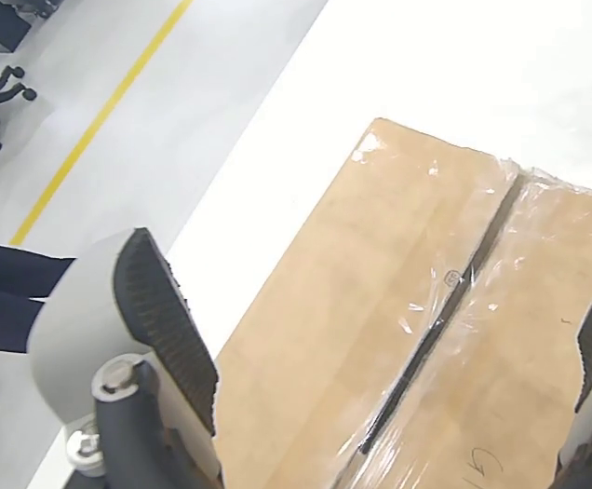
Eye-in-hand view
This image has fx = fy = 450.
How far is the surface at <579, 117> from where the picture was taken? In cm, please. 39.8 centimeters
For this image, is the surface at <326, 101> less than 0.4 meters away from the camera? no
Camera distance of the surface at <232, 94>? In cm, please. 183.0 centimeters
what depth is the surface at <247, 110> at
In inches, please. 68.5 inches
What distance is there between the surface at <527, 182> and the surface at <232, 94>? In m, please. 1.732 meters
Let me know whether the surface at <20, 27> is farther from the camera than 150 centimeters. yes
